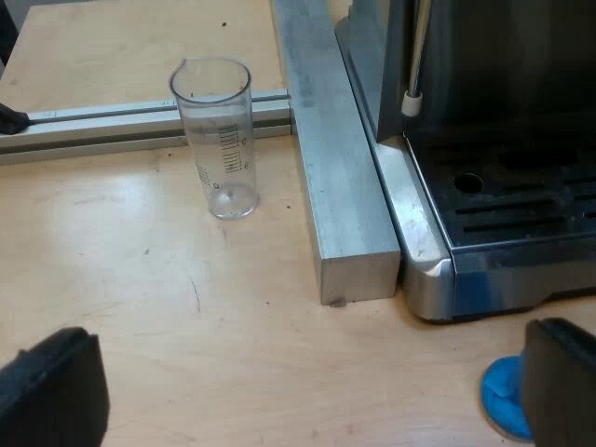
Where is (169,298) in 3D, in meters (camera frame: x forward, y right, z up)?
(0.395, -0.095, -0.043)

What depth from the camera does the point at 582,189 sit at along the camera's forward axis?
374 millimetres

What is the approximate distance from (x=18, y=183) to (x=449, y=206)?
1.147ft

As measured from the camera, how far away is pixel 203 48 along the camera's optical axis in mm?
595

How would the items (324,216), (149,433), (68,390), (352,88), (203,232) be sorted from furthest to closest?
(352,88), (203,232), (324,216), (149,433), (68,390)

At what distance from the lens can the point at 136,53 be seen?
594 mm

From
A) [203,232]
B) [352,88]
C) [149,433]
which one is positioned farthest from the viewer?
[352,88]

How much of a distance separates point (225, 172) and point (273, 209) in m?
0.061

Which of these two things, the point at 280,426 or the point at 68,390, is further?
the point at 280,426

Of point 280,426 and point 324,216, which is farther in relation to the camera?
point 324,216

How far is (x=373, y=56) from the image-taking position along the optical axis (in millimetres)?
407

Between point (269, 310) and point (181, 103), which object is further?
point (269, 310)

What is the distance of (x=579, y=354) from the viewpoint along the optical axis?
101mm

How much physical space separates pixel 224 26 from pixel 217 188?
0.288 m

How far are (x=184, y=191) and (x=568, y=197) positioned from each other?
0.935ft

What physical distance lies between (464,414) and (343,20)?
1.181 feet

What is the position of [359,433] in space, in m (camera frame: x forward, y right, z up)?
(0.330, 0.032, -0.114)

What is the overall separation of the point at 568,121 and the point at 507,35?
0.096 metres

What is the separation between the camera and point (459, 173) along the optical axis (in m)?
0.386

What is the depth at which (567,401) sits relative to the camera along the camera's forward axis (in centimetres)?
10.5

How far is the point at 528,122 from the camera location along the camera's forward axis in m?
0.417

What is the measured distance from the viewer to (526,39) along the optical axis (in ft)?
1.203

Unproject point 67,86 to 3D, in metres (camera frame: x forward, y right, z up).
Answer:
(0.560, -0.234, 0.149)
